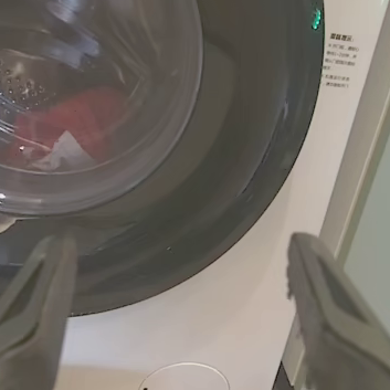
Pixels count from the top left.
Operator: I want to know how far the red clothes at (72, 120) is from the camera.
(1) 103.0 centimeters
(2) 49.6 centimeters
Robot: 2
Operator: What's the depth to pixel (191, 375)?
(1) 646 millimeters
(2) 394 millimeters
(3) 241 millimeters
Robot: 1
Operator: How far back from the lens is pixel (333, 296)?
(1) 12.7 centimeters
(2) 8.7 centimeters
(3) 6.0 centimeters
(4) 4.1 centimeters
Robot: 2
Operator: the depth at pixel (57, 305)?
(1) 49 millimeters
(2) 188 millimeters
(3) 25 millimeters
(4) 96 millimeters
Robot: 4
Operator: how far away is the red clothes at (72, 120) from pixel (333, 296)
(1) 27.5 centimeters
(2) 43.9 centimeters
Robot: 2
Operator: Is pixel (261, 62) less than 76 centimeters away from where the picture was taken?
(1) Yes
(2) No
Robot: 1
